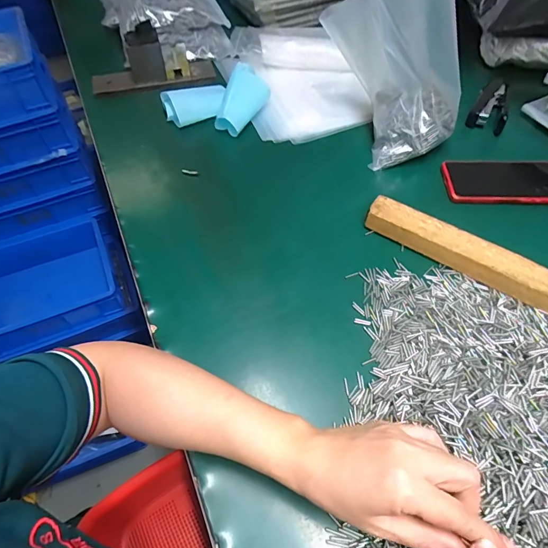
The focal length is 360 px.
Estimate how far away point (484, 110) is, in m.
0.555
